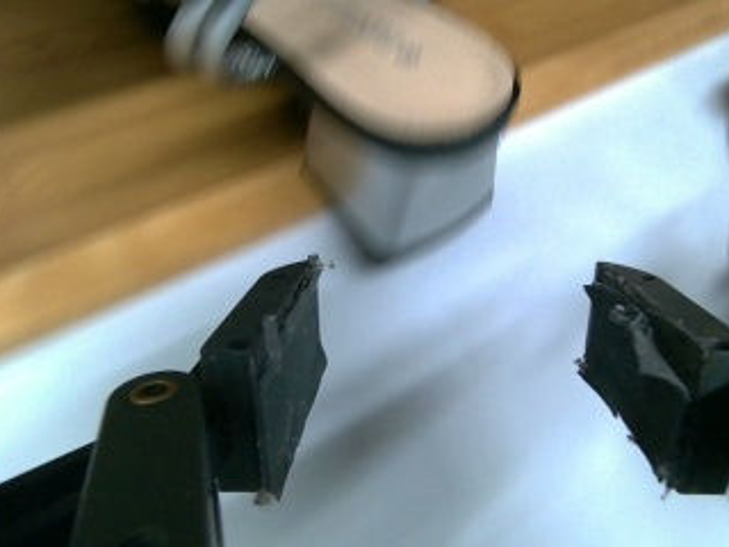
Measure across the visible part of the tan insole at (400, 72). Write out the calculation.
Physical span ~ 5.8 cm
Edge pixels: (297, 72), (513, 72)
Span in the image = 513 - 297 = 216 px
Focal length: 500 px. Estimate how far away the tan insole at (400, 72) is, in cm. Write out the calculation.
Distance from the camera = focal length * physical span / span in the image = 500 * 5.8 / 216 = 13.4 cm
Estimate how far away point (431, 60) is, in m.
0.14
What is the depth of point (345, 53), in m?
0.14
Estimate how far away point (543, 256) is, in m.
0.18
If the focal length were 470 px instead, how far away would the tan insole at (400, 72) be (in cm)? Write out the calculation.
Distance from the camera = focal length * physical span / span in the image = 470 * 5.8 / 216 = 12.6 cm
